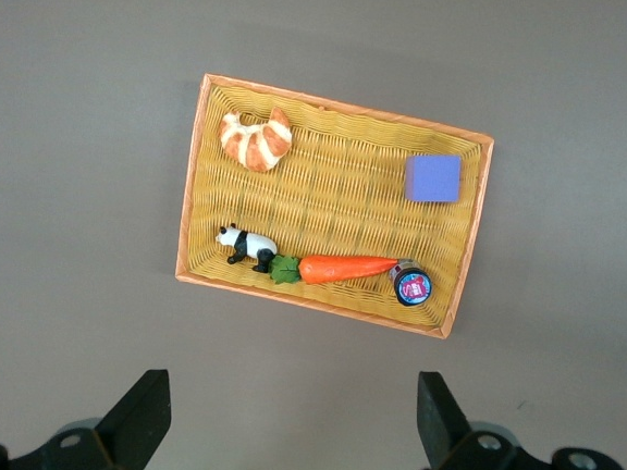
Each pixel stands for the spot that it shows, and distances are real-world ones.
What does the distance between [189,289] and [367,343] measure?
0.291 metres

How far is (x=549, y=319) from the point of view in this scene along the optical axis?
643mm

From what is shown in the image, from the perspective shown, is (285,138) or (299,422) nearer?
(285,138)

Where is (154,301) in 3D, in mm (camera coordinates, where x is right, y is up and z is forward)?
(-252, -106, 669)

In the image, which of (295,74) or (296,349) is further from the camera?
(296,349)

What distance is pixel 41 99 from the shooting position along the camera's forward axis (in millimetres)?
638

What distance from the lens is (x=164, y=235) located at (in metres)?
0.655

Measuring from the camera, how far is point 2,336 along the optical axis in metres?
0.687

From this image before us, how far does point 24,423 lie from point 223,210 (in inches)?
19.62

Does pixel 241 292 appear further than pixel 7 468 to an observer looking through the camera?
Yes

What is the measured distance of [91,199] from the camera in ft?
2.143

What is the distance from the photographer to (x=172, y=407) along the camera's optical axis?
2.259 ft

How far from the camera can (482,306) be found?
645 millimetres

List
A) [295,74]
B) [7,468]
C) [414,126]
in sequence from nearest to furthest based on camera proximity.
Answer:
[7,468]
[414,126]
[295,74]

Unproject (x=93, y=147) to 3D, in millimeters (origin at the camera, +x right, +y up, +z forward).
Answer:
(-335, 133, 644)

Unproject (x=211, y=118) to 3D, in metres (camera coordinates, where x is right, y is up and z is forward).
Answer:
(-0.141, 0.162, 0.587)

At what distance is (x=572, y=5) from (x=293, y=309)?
59.8 cm

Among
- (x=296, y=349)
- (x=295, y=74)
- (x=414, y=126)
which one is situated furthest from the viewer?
(x=296, y=349)

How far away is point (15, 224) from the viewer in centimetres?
66.3

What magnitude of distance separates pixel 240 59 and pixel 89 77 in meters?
0.228

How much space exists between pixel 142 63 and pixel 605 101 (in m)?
0.681

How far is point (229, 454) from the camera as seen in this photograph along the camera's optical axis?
69.4cm

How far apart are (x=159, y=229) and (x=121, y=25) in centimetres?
30.4
